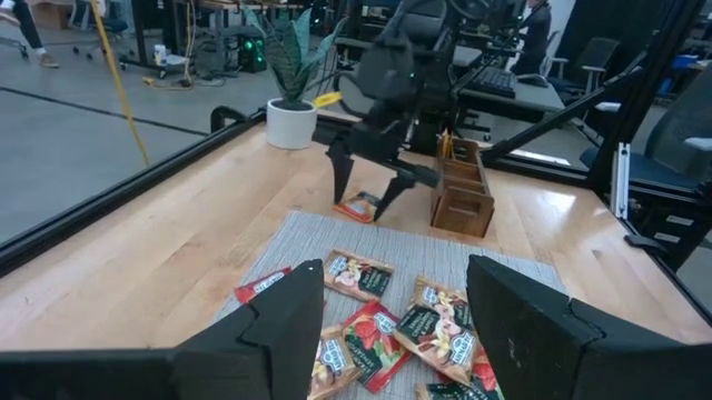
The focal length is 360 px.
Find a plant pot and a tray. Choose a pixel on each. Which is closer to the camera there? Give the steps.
Plant pot: pixel (292, 123), depth: about 66.1 cm
Tray: pixel (462, 193), depth: about 48.3 cm
Comparison: 48.3 < 66.1
Closer: tray
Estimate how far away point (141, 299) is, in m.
0.328
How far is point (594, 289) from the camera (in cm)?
43.7
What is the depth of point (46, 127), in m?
2.536
